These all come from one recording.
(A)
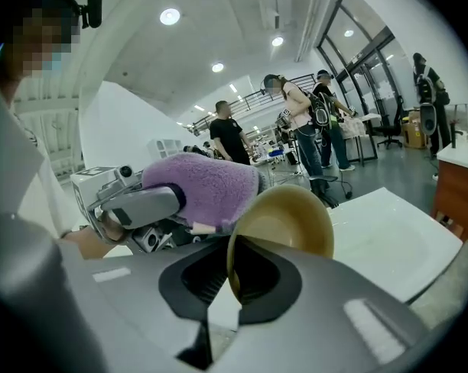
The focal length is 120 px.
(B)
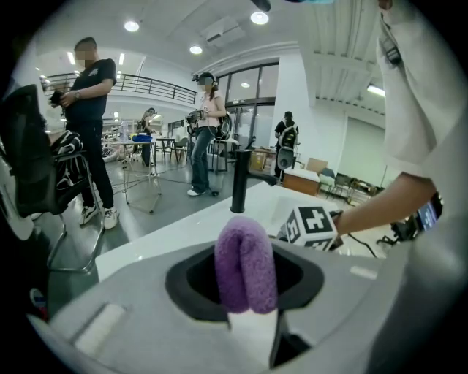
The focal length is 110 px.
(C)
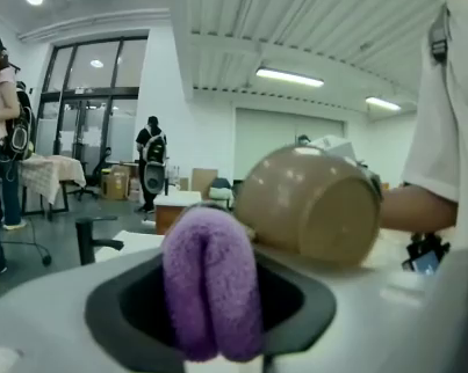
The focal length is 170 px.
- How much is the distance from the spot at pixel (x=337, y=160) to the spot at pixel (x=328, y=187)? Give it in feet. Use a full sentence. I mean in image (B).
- A string stretched from the spot at pixel (x=337, y=160) to the spot at pixel (x=328, y=187) would measure 3.0ft.
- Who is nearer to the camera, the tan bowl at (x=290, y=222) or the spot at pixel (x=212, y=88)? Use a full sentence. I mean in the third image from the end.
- Of the tan bowl at (x=290, y=222) and the spot at pixel (x=212, y=88), nearest the camera position is the tan bowl at (x=290, y=222).
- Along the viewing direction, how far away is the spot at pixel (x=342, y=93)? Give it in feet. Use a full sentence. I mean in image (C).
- In camera coordinates, the spot at pixel (x=342, y=93) has a depth of 12.3ft.
